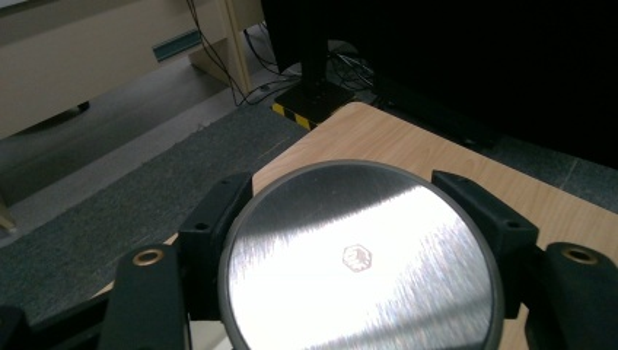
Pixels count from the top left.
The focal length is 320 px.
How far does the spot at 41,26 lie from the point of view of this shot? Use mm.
It's 1012 millimetres away.
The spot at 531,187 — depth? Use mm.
The camera is 446 millimetres from the spot at 531,187.
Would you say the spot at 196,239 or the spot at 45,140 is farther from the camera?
The spot at 45,140, by depth.
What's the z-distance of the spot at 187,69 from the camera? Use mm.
Close to 1984 millimetres.
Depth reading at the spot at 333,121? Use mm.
Maybe 576 millimetres.
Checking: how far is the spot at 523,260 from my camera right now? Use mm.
That's 71 millimetres.
